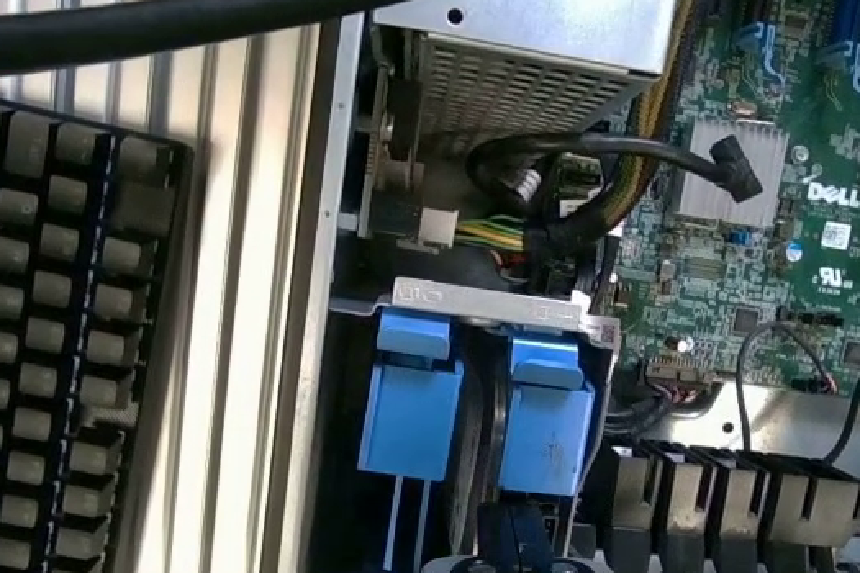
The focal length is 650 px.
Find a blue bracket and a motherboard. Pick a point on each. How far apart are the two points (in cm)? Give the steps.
Blue bracket: pixel (552, 400), depth ≈ 15.4 cm
Motherboard: pixel (818, 257), depth ≈ 30.1 cm
Offset in the image plane ≈ 15.6 cm
Depth offset = 30.1 − 15.4 = 14.7 cm
Total distance = √(offset in the image plane² + depth offset²) = √(15.6² + 14.7²) = 21.4 cm
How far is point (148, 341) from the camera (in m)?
0.280
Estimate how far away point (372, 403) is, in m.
0.150
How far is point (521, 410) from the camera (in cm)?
15.4
